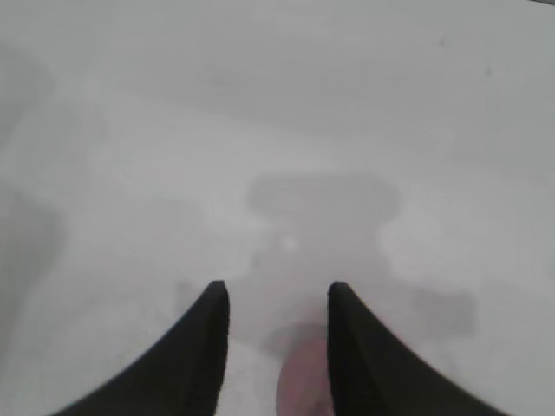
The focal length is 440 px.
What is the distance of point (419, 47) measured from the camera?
231mm

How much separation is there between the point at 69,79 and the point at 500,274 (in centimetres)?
25.6

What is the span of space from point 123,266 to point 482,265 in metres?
0.19

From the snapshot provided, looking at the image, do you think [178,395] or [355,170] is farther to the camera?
[355,170]

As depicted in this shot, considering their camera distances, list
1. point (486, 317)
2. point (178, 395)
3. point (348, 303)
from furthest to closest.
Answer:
1. point (486, 317)
2. point (348, 303)
3. point (178, 395)

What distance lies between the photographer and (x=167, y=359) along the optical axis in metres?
0.08

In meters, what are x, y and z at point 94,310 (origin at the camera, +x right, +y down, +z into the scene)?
(-0.103, 0.063, 0.250)

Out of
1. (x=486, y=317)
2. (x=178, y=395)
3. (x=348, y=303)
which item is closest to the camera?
(x=178, y=395)

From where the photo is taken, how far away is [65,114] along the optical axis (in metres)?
0.26

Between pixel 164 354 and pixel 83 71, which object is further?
pixel 83 71

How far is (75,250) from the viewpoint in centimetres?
25.3

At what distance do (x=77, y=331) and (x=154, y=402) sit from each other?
0.684 feet

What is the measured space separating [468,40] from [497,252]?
10.8 cm

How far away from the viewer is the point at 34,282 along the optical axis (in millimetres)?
255

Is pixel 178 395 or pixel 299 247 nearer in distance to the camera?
pixel 178 395

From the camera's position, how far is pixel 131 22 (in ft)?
0.83

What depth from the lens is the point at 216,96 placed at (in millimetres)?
243

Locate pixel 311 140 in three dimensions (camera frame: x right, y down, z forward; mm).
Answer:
(17, -30, 235)

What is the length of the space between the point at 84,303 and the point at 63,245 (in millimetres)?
35

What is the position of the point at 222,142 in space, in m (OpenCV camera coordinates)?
(-0.031, -0.030, 0.241)

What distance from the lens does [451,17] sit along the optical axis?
0.23m

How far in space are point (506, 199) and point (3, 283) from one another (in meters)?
0.28

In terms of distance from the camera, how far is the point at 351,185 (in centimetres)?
23.1
